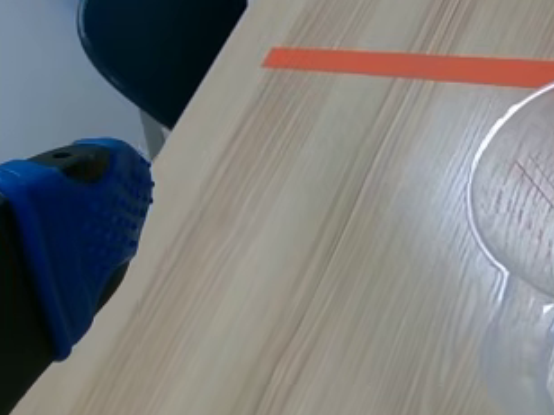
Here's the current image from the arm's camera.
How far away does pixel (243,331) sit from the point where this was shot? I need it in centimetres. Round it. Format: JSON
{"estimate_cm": 44}
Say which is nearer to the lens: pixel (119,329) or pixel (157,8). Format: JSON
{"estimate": "pixel (119,329)"}
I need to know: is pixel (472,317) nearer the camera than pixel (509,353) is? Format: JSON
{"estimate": false}
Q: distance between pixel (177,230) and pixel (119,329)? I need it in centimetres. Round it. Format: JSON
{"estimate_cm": 8}
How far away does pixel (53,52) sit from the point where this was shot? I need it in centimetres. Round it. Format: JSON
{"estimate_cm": 173}
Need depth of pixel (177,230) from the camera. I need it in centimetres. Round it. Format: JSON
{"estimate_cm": 53}
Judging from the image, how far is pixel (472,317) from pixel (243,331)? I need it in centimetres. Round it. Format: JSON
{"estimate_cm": 15}
